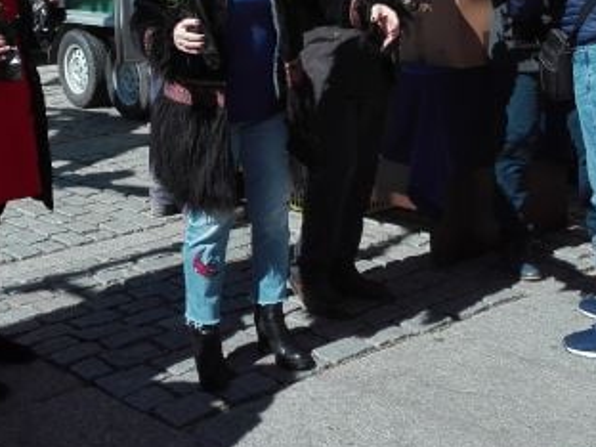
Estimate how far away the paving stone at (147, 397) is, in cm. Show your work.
Endpoints: (128, 391), (174, 406)
Physical size ≈ 15.8 cm
Size in pixels = √((174 - 128)² + (406 - 391)²) = 48 px
Focal length ≈ 1140 px
Distance from the camera = focal length × physical size / size in pixels = 1140 × 15.8 / 48 = 375.2 cm
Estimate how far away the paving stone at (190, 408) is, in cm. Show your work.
Endpoints: (160, 419), (218, 400)
Physical size ≈ 19.9 cm
Size in pixels = √((218 - 160)² + (419 - 400)²) = 61 px
Distance from the camera = focal length × physical size / size in pixels = 1140 × 19.9 / 61 = 371.9 cm
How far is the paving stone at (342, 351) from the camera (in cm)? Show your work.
Endpoints: (316, 359), (369, 338)
Physical size ≈ 20.6 cm
Size in pixels = √((369 - 316)² + (359 - 338)²) = 57 px
Distance from the camera = focal length × physical size / size in pixels = 1140 × 20.6 / 57 = 412.0 cm
